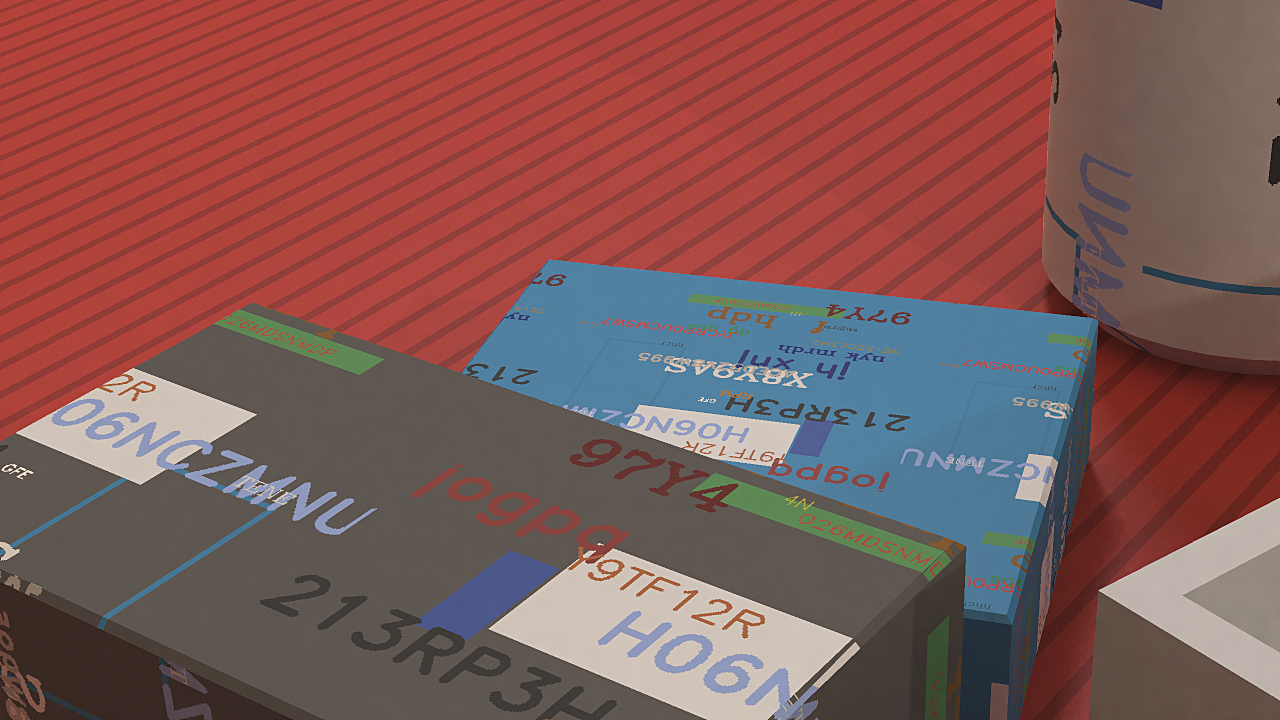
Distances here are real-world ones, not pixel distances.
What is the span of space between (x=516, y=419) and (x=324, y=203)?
8.36 inches

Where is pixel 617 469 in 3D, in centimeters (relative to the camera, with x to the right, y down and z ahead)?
(-0.2, 1.1, 23.0)

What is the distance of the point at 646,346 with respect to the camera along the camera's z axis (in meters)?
0.33

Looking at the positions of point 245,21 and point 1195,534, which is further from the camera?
point 245,21

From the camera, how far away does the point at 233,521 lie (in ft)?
0.73

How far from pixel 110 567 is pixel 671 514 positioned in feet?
0.18

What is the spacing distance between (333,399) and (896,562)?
0.222 feet

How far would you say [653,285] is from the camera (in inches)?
13.83

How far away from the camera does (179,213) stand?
1.448 feet

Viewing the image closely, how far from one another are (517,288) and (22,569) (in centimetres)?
19.6

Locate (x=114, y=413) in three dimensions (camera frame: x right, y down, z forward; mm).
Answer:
(-57, 6, 244)

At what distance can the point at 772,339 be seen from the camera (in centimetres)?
33.4

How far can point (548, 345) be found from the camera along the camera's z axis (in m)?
0.34

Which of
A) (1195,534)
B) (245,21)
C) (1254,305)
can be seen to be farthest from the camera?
(245,21)

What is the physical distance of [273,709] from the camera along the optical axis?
0.20 m

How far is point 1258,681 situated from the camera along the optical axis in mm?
177

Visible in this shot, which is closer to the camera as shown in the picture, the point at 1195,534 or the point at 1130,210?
the point at 1195,534

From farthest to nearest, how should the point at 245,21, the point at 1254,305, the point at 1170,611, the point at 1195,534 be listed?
the point at 245,21
the point at 1254,305
the point at 1195,534
the point at 1170,611

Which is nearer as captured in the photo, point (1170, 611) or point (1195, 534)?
point (1170, 611)

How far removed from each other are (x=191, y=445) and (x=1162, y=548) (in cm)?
15.3

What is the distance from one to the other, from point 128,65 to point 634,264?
6.32 inches

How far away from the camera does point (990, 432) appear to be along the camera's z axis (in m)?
0.31

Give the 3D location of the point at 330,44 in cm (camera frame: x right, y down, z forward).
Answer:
(-7.2, -7.3, 52.1)
